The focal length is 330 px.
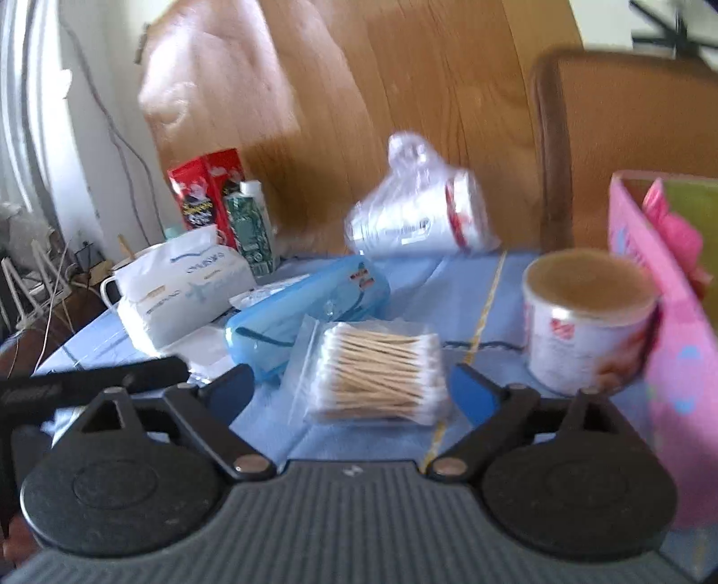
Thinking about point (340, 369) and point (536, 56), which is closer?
point (340, 369)

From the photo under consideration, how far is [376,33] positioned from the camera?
0.334 meters

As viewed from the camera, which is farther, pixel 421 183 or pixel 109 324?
pixel 109 324

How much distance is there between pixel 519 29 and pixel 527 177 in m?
0.186

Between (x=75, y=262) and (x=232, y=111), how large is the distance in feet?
1.760

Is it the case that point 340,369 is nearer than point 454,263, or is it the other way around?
point 340,369

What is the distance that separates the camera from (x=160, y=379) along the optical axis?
0.475 feet

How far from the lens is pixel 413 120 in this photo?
38.2cm

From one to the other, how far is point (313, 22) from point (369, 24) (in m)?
0.084

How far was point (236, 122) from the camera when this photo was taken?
488 mm

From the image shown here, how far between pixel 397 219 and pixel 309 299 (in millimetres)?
154

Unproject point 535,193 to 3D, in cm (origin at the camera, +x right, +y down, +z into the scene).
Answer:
(21.9, -11.1, 34.2)

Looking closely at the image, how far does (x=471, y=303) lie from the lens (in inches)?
10.30

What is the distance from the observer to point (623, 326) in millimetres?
117

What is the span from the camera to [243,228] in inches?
17.11

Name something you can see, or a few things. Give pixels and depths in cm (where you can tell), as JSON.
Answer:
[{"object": "blue case", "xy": [310, 310], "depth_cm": 24.7}, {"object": "small white tin can", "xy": [588, 324], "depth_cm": 12.6}, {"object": "pink cardboard box", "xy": [673, 324]}]

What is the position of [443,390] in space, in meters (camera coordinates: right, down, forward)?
(0.049, 0.053, 0.165)

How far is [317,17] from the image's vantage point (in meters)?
0.347
